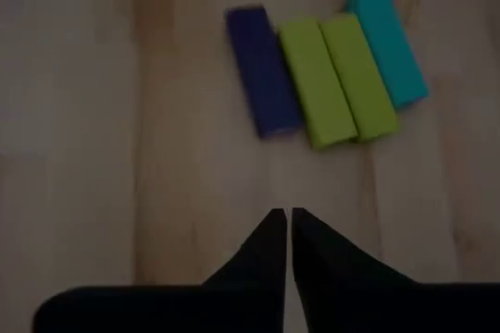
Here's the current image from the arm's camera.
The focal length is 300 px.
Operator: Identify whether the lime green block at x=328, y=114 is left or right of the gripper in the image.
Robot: Hmm, right.
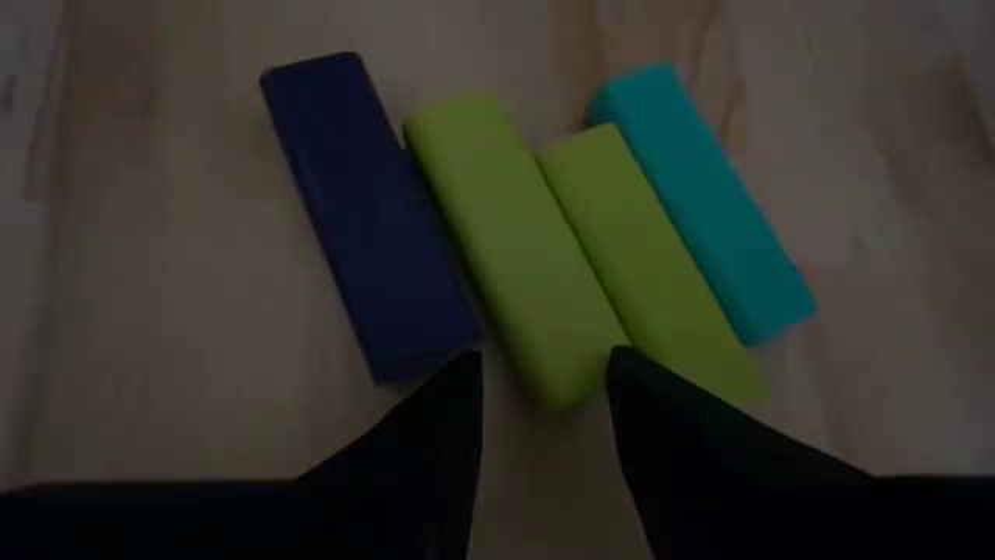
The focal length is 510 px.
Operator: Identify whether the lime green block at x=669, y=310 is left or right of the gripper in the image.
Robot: Hmm, right.
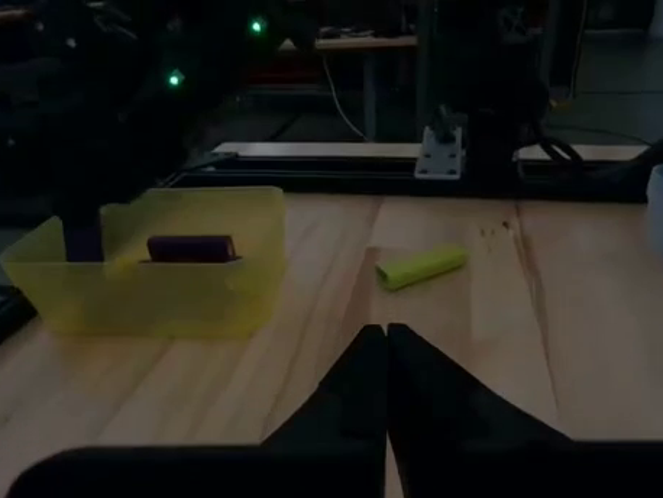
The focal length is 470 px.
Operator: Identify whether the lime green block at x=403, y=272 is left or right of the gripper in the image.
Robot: Hmm, right.
